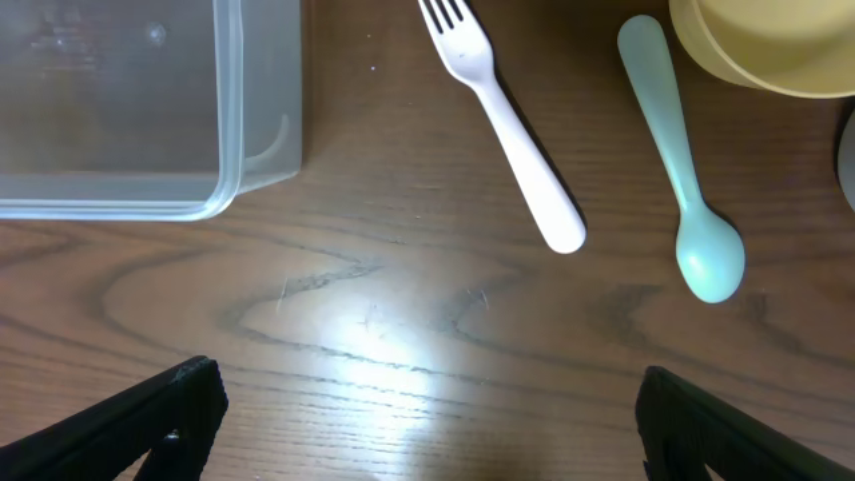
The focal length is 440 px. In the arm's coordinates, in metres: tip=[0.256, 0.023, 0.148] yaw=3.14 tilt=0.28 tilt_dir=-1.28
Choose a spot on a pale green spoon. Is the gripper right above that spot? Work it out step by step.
Pale green spoon: at (711, 249)
Spot straight below the gripper: (448, 254)
Offset right in the image: about 0.141 m
Offset up in the image: about 0.008 m
Image right, in the arm's axes = (cos(yaw), sin(yaw)) = (cos(3.14), sin(3.14)) = (-1.000, 0.002)
Image up, in the arm's axes = (-sin(yaw), cos(yaw)) = (-0.002, -1.000)
Move = offset right * image right + offset up * image up = 0.141 * (-1.000, 0.002) + 0.008 * (-0.002, -1.000) = (-0.141, -0.008) m
Goal = tip + move = (0.256, 0.023) + (-0.141, -0.008) = (0.115, 0.015) m
Distance to move = sqrt((-0.141)^2 + (-0.008)^2) = 0.141 m
Lined up (within 0.02 m)? 0.141 >= 0.02, so no
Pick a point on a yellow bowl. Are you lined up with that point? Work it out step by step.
Yellow bowl: at (772, 46)
Spot straight below the gripper: (448, 254)
Offset right in the image: about 0.160 m
Offset up in the image: about 0.111 m
Image right, in the arm's axes = (cos(yaw), sin(yaw)) = (cos(3.14), sin(3.14)) = (-1.000, 0.002)
Image up, in the arm's axes = (-sin(yaw), cos(yaw)) = (-0.002, -1.000)
Move = offset right * image right + offset up * image up = 0.160 * (-1.000, 0.002) + 0.111 * (-0.002, -1.000) = (-0.160, -0.111) m
Goal = tip + move = (0.256, 0.023) + (-0.160, -0.111) = (0.096, -0.088) m
Distance to move = sqrt((-0.160)^2 + (-0.111)^2) = 0.195 m
Lined up (within 0.02 m)? 0.195 >= 0.02, so no
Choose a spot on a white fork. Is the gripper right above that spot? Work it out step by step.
White fork: at (461, 42)
Spot straight below the gripper: (448, 254)
Offset right in the image: about 0.006 m
Offset up in the image: about 0.116 m
Image right, in the arm's axes = (cos(yaw), sin(yaw)) = (cos(3.14), sin(3.14)) = (-1.000, 0.002)
Image up, in the arm's axes = (-sin(yaw), cos(yaw)) = (-0.002, -1.000)
Move = offset right * image right + offset up * image up = 0.006 * (-1.000, 0.002) + 0.116 * (-0.002, -1.000) = (-0.006, -0.116) m
Goal = tip + move = (0.256, 0.023) + (-0.006, -0.116) = (0.250, -0.093) m
Distance to move = sqrt((-0.006)^2 + (-0.116)^2) = 0.116 m
Lined up (within 0.02 m)? 0.116 >= 0.02, so no
